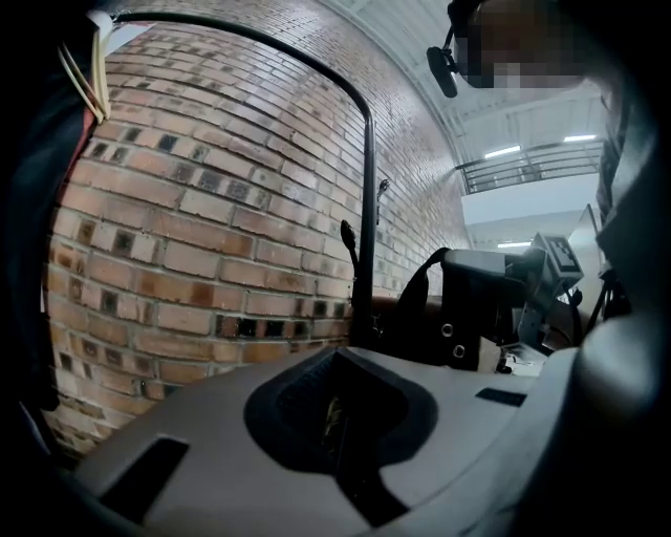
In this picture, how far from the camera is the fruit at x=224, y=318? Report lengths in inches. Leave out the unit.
can't see any fruit
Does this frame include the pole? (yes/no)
yes
